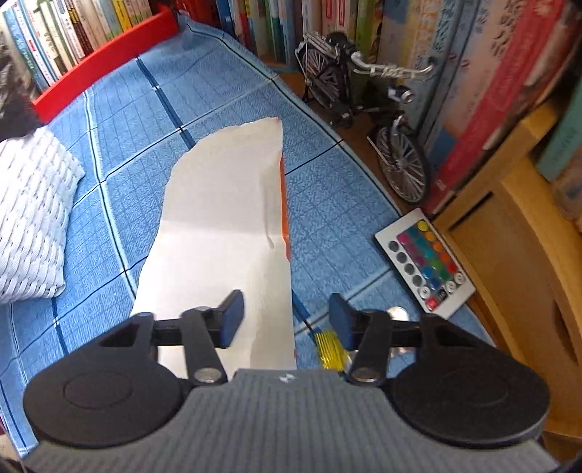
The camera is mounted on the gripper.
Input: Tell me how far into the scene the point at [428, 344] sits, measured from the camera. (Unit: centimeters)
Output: Approximately 6.6cm.
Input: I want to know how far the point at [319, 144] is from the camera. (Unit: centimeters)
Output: Approximately 22.6cm.
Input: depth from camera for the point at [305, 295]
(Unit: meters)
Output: Approximately 0.185m.
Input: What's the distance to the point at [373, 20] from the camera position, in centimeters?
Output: Approximately 16.5cm.
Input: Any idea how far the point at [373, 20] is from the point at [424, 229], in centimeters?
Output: Approximately 17.7cm.
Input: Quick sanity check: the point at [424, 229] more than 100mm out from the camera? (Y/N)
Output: Y.
